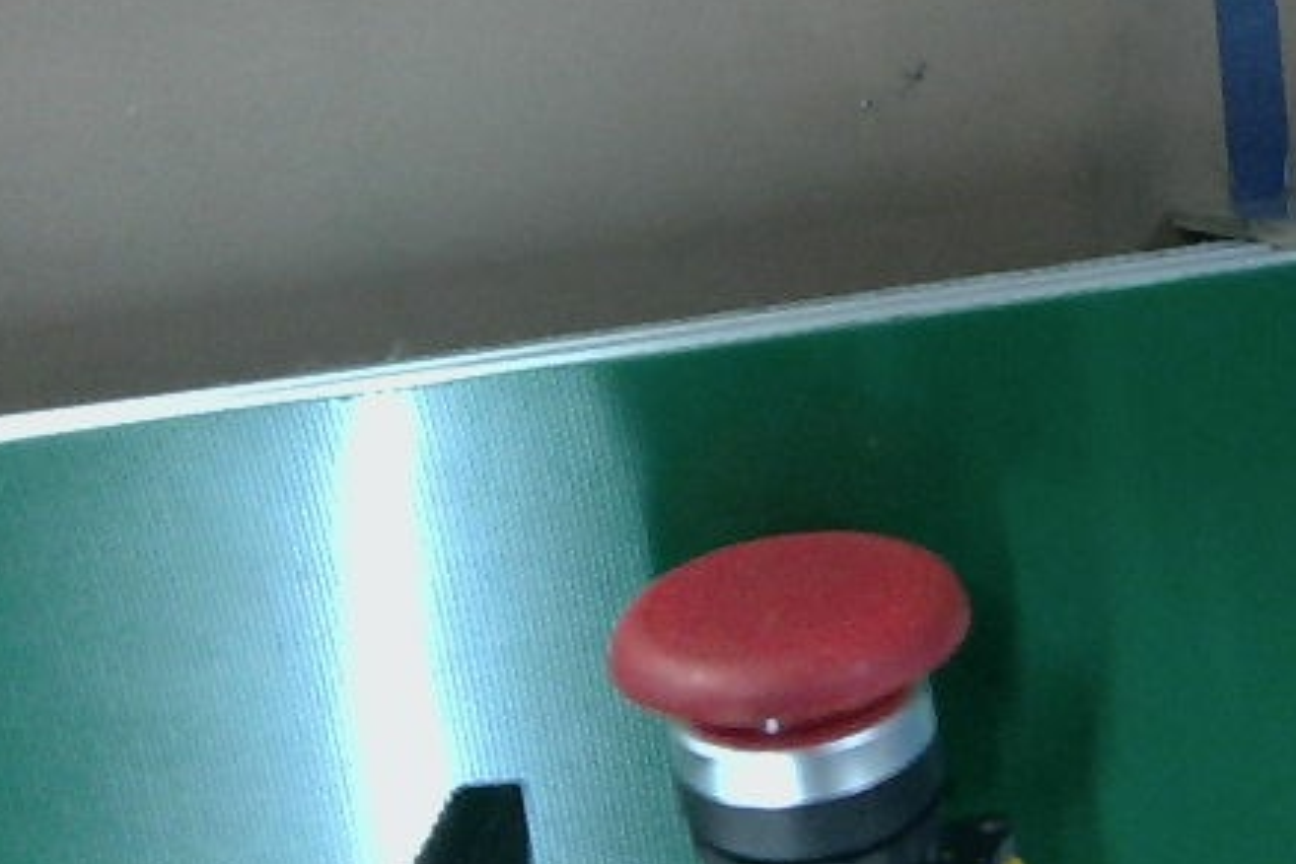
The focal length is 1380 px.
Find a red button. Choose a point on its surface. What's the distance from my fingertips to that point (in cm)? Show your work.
Where the fingertips would meet: pixel (938, 809), depth ≈ 16.0 cm
Red button: pixel (782, 631), depth ≈ 14.4 cm
Ahead = object depth - fingertip depth = 14.4 - 16.0 = -1.6 cm
Right of the fingertips ≈ -1.8 cm
Down from the fingertips ≈ -2.4 cm
Total distance = √(ahead² + right² + down²) = √((-1.6)² + (-1.8)² + (-2.4)²) = 3.4 cm
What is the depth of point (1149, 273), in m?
0.165
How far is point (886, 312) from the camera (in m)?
0.165
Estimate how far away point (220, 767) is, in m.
0.177
